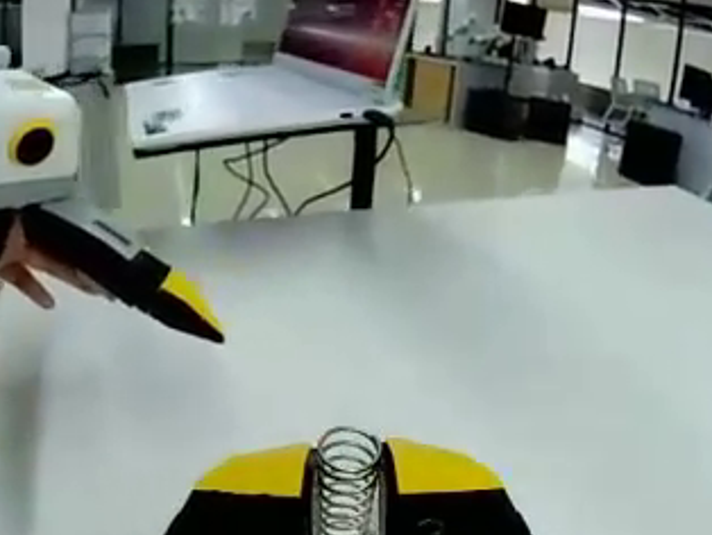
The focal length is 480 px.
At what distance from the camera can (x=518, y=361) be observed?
0.359 m

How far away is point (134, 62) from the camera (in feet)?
15.905

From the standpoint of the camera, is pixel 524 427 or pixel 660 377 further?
pixel 660 377

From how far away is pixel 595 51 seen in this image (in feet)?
16.467

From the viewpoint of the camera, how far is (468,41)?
194.16 inches

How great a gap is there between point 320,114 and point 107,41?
18.132ft

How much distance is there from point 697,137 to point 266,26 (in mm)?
4812

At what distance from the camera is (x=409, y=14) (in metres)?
0.405

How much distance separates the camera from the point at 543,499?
0.242 metres

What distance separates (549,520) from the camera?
0.747 ft

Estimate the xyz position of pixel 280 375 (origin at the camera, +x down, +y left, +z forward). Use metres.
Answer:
(0.076, 0.052, 0.329)

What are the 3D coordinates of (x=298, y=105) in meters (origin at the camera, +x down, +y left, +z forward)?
(-0.161, 0.057, 0.458)

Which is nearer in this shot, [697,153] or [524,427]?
[524,427]

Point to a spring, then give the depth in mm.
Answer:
(352, 499), 119 mm

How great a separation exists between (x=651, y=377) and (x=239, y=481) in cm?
37.2

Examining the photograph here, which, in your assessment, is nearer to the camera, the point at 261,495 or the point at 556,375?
the point at 261,495

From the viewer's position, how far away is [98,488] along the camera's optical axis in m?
0.220

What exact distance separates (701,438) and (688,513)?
0.260 feet
